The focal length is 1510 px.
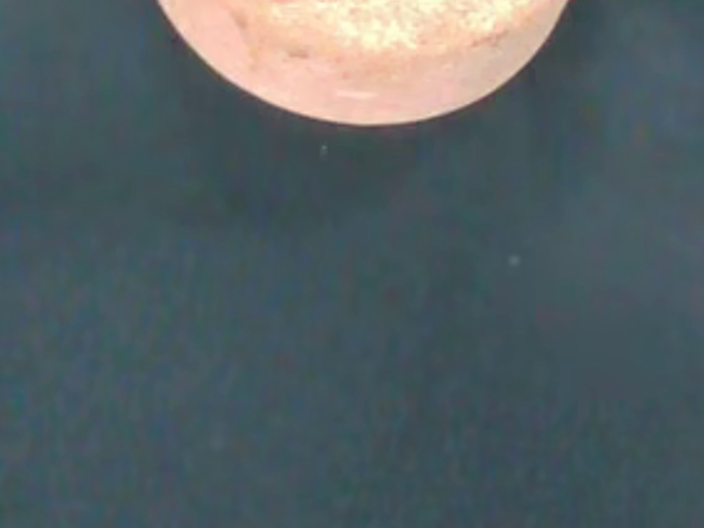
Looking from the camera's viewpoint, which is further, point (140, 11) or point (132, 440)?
point (140, 11)

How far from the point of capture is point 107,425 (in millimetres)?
241

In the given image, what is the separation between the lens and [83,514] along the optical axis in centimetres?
23.6

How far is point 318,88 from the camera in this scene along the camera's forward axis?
9.81 inches

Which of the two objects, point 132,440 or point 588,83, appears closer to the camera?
point 132,440

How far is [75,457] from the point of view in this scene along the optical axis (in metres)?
0.239

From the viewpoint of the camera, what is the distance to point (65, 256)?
248 millimetres

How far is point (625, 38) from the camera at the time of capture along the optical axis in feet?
0.887

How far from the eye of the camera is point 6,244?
0.248m

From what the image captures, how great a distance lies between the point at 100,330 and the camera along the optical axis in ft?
0.803

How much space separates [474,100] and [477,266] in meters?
0.030

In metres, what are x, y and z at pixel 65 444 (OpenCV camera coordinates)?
(-0.043, 0.028, 0.239)

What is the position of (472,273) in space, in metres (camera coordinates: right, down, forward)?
(0.020, 0.002, 0.254)

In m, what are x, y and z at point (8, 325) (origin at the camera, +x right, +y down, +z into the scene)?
(-0.053, 0.009, 0.244)

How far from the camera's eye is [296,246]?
0.252m

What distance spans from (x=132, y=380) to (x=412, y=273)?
4.8cm

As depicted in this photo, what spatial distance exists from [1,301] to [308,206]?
5.0cm

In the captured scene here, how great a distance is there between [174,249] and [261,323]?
0.73 inches

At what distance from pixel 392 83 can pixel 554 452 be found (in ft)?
0.216

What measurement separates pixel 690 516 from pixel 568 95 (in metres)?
0.076
